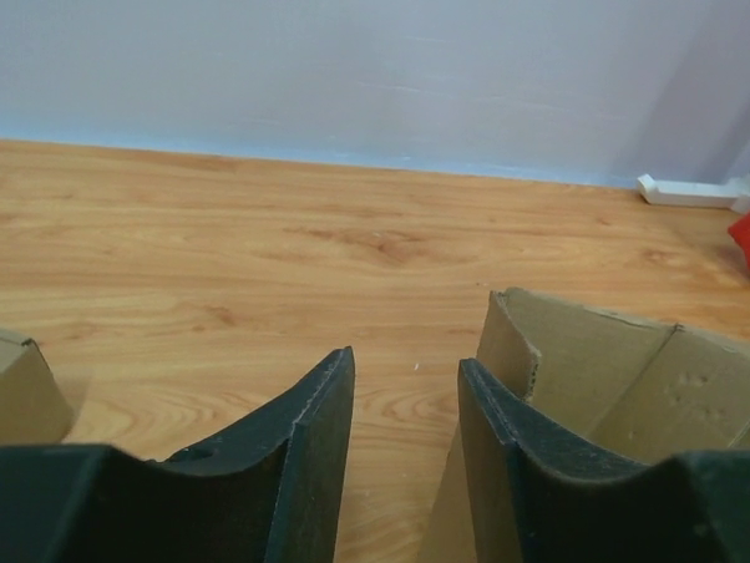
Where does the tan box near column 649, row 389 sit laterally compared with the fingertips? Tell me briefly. Something like 8.9 centimetres right.
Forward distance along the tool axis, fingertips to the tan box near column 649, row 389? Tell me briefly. Close to 0.9 centimetres.
